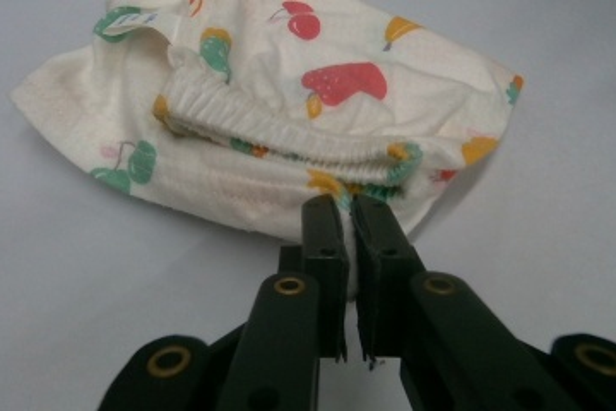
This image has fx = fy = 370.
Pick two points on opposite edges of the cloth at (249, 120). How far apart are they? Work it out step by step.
Physical size ≈ 17.3 cm
Edge pixels: (29, 120), (507, 120)
Size in pixels = 507 - 29 = 478 px
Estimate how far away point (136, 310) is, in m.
0.118
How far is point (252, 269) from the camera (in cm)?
12.7
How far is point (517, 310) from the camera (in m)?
0.127
